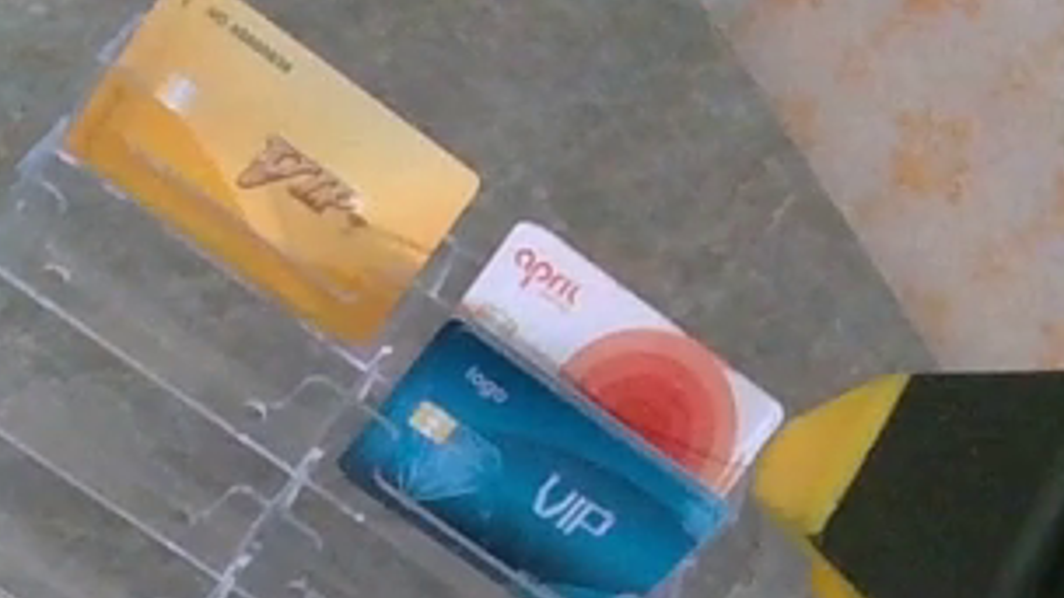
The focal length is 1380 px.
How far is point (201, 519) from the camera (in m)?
0.391
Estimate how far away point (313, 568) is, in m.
0.403
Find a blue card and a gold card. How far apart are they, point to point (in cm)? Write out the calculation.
Blue card: pixel (533, 484), depth ≈ 35.7 cm
Gold card: pixel (215, 117), depth ≈ 34.5 cm
Offset in the image plane ≈ 12.3 cm
Depth offset = 35.7 - 34.5 = 1.2 cm
Total distance = √(offset in the image plane² + depth offset²) = √(12.3² + 1.2²) = 12.4 cm
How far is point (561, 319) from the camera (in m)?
0.361
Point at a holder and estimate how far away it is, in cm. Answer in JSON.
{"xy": [96, 428], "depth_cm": 38.9}
